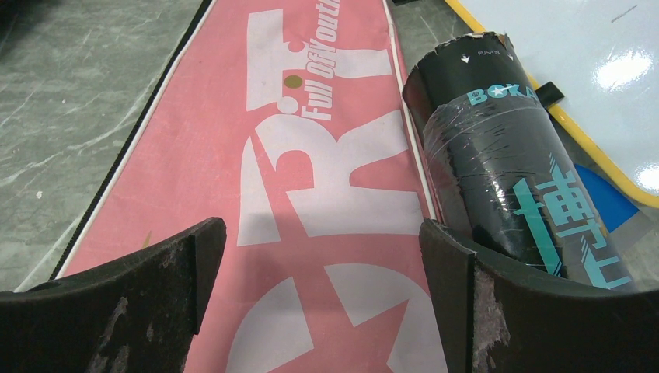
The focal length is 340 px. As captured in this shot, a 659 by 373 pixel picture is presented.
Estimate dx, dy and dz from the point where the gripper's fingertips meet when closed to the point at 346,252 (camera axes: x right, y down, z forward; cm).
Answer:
(1.1, 1.4, 1.3)

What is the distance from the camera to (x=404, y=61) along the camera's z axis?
0.842ft

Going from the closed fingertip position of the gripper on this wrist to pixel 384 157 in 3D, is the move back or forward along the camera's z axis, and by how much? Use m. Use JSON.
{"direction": "forward", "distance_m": 0.047}

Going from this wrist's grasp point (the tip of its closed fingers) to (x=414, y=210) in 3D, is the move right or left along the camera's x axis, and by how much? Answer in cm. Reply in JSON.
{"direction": "right", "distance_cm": 4.9}

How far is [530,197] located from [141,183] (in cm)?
19.5

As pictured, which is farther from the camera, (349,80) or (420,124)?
(349,80)

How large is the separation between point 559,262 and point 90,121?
28.5 cm

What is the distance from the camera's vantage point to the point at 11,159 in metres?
0.219

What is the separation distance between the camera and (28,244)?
193mm

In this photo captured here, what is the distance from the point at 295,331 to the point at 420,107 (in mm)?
132

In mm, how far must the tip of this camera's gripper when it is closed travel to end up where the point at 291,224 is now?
26

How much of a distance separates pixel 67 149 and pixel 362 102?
0.650 ft

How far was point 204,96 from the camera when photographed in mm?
215

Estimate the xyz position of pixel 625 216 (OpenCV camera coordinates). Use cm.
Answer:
(15.4, 1.7, 17.7)

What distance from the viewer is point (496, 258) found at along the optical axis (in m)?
0.095

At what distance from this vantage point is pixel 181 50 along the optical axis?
238 millimetres

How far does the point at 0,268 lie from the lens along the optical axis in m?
0.187

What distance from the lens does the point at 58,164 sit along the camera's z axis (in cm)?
21.8

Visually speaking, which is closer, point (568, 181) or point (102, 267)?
point (102, 267)

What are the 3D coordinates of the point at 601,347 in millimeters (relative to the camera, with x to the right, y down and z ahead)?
(42, 26, 52)

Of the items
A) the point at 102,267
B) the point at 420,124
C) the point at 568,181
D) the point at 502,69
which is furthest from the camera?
the point at 420,124

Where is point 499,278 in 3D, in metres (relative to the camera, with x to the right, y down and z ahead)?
(0.039, 0.022, 0.079)

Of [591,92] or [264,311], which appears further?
[591,92]

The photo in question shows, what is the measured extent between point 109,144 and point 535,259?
10.01 inches

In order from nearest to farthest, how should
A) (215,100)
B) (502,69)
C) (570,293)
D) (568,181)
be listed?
1. (570,293)
2. (568,181)
3. (502,69)
4. (215,100)

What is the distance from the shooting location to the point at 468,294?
9.5cm

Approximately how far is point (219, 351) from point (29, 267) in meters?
0.132
